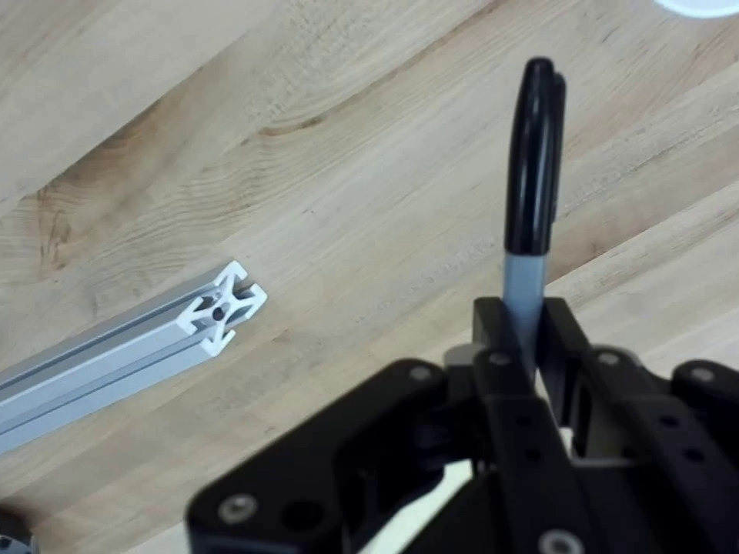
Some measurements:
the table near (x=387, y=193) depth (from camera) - 13.8 inches
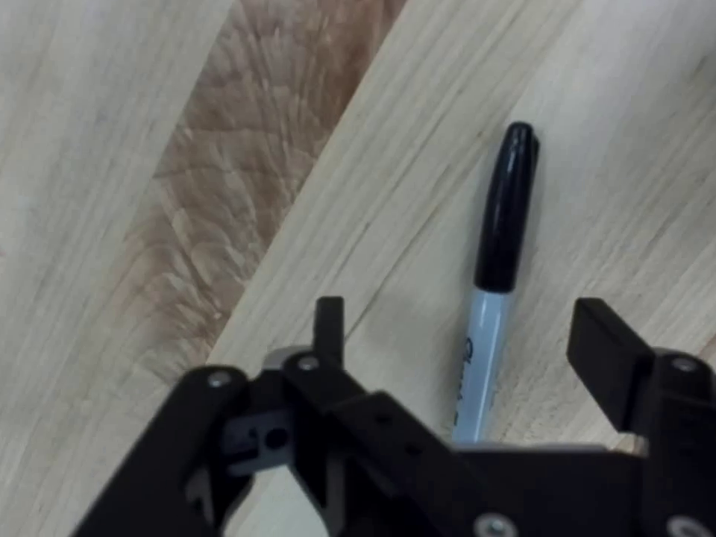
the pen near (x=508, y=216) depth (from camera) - 6.4 inches
